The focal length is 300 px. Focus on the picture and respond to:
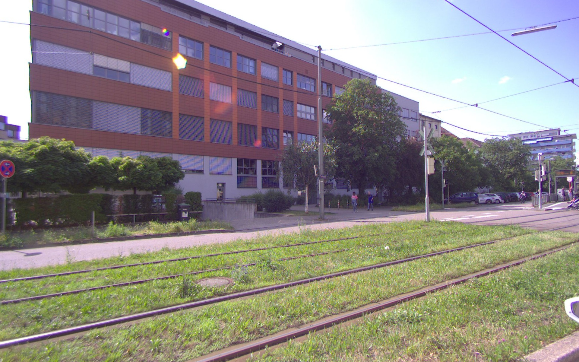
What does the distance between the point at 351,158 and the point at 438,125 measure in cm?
5302

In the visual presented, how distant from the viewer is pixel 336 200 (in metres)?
28.7

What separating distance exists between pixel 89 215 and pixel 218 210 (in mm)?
16630

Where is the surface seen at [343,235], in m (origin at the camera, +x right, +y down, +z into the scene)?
(1.66, 1.62, 9.59)

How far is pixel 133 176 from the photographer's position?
1501 cm

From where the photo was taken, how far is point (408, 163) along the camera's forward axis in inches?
1397

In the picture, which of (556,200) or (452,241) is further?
(556,200)

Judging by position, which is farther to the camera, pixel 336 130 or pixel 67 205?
pixel 336 130

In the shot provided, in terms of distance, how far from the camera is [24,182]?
12.8 m

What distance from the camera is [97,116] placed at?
2764 cm

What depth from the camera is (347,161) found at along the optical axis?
29182 mm

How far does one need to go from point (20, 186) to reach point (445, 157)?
35.6m

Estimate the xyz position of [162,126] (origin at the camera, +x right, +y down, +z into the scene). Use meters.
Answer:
(-13.68, -5.75, 31.33)

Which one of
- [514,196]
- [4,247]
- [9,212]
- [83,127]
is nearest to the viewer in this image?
[4,247]

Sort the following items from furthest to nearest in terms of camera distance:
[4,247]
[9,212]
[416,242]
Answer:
[9,212] > [4,247] > [416,242]

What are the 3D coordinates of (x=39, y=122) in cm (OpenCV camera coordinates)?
(-2112, -486, 2482)

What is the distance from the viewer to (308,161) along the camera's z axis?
71.3 ft

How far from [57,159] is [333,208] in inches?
807

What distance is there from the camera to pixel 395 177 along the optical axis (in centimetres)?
3598

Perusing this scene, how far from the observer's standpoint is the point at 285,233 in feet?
32.3

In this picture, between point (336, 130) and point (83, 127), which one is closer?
point (83, 127)

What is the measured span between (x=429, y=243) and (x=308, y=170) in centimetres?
1429

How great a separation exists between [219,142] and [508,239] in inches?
1232
